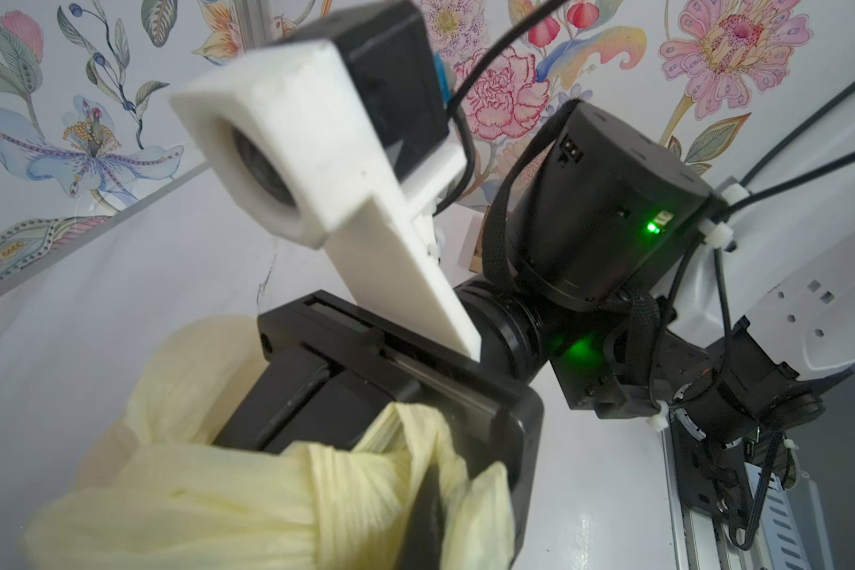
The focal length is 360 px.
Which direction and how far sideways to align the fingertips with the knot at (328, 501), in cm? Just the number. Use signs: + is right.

-2.6

